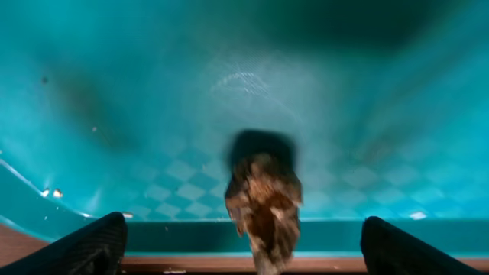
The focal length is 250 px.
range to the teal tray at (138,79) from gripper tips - 64 mm
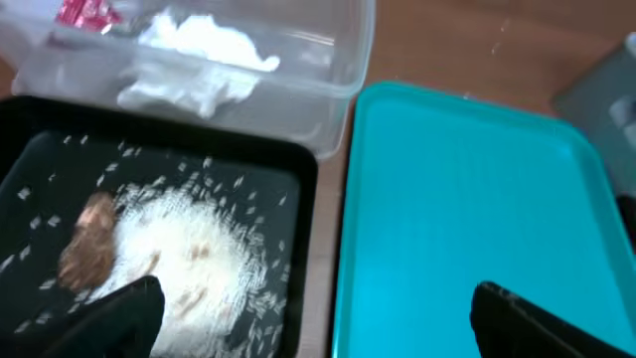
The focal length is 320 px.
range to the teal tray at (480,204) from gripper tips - 298 mm
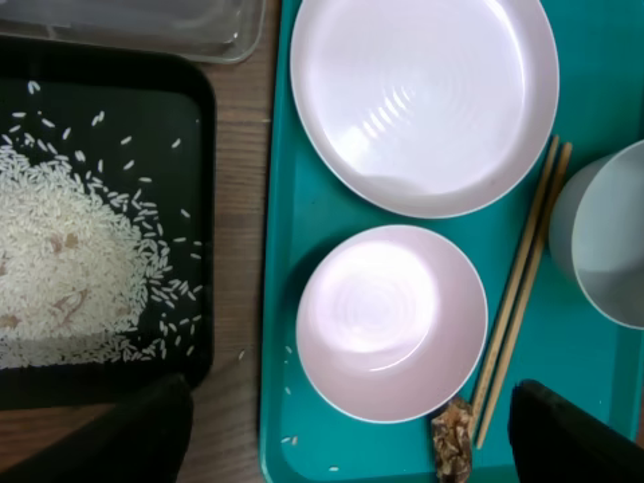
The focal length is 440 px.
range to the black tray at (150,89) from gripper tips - 238 mm
